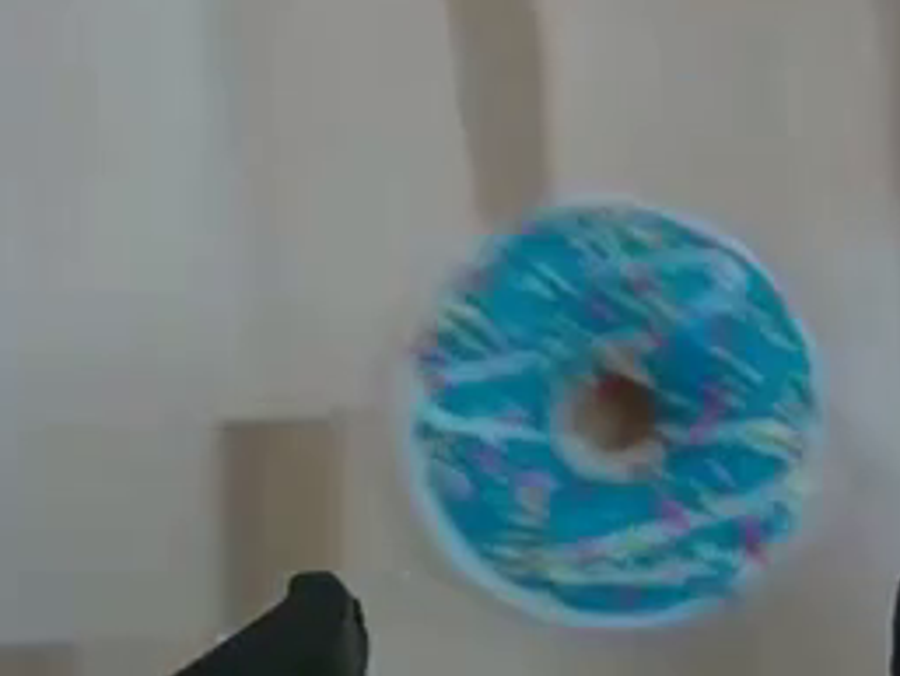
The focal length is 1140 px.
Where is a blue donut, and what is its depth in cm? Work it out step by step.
Position in the image: (604, 537)
Edges: (611, 201), (611, 625)
Apparent size = 625 - 201 = 424 px
Real size: about 4.7 cm
Depth = focal length * real size / apparent size = 1140 * 4.7 / 424 = 12.6 cm
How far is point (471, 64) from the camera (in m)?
0.147
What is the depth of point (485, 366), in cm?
12.6
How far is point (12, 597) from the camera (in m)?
0.141
